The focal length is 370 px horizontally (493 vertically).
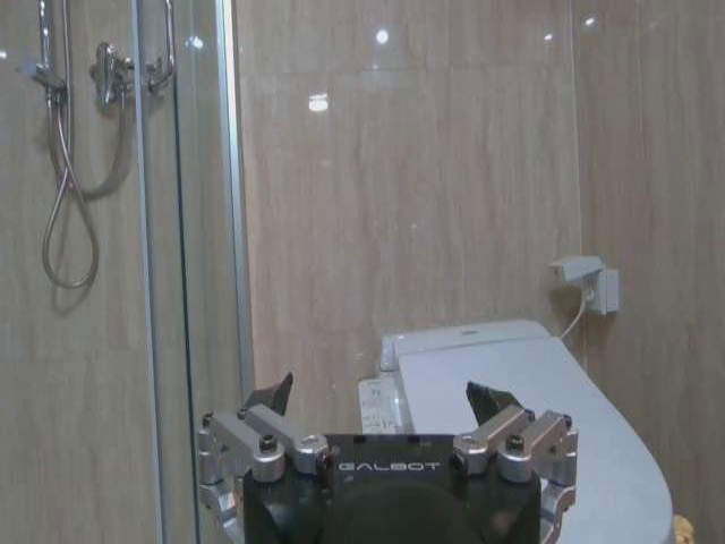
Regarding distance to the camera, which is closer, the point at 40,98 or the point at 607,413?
the point at 607,413

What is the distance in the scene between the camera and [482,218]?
121.2 cm

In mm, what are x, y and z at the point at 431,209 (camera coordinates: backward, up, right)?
(-1202, 165, 208)

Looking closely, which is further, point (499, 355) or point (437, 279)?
point (437, 279)

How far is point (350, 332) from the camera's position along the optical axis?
1.154 m

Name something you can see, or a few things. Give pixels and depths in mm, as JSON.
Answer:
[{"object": "lid", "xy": [510, 371], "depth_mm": 791}]

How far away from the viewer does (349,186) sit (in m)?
1.191

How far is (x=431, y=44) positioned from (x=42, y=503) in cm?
155.1

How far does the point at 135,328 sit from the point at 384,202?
79.6 centimetres

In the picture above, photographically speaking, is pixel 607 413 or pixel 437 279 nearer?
pixel 607 413

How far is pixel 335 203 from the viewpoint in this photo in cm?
118.4

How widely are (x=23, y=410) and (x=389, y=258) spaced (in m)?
1.109

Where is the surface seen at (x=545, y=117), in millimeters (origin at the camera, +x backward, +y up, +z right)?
(-1254, 407, 607)

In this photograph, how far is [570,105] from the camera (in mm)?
1263

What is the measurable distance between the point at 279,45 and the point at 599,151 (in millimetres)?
1057

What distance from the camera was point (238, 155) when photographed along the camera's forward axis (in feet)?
3.530

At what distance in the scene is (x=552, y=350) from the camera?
0.823 m

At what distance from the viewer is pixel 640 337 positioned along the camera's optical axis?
3.415 ft
